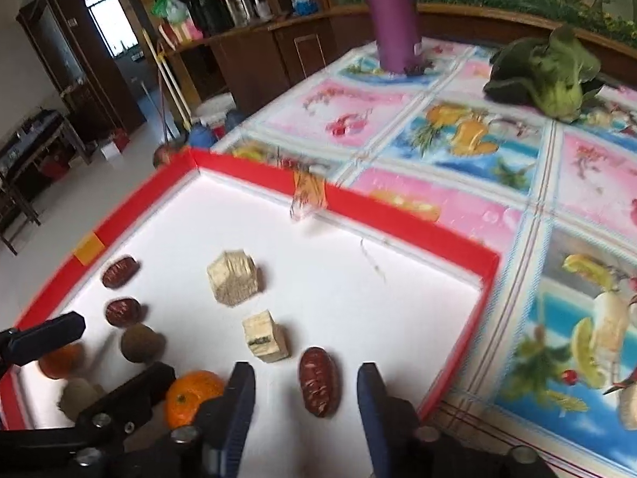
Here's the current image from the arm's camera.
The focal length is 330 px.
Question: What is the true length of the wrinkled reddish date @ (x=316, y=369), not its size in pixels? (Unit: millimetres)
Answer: 30 mm

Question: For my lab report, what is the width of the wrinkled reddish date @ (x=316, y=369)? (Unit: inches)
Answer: 0.6 in

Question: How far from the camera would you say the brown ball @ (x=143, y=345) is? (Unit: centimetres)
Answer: 16.4 cm

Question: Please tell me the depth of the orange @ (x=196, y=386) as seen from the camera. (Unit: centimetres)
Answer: 12.5 cm

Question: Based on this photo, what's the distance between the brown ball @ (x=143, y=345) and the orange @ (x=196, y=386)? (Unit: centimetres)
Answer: 6.0 cm

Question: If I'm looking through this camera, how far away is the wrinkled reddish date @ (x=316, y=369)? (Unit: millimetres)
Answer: 136 mm

